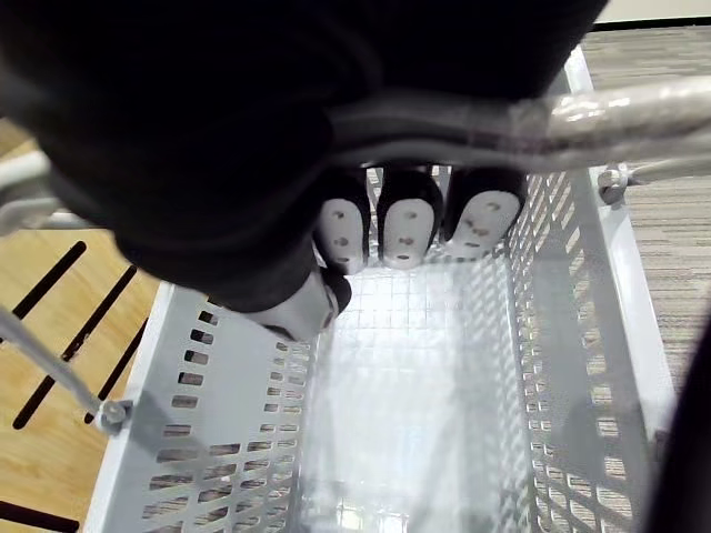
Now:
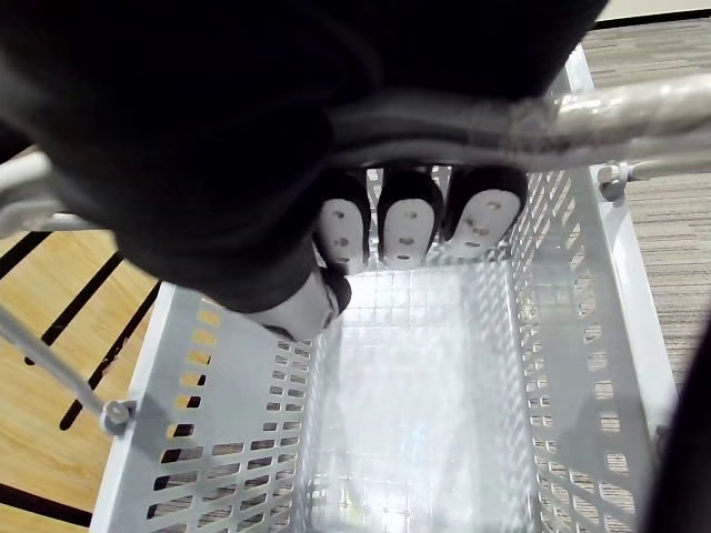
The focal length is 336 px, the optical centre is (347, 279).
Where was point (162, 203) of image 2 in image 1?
on the gripper
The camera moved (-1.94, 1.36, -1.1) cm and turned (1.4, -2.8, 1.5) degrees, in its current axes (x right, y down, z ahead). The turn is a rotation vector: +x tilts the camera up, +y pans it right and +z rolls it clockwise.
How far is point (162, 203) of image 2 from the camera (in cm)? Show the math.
Match in image 1: it moves with the camera, so can't triangulate
Depth ≈ 5.4 cm
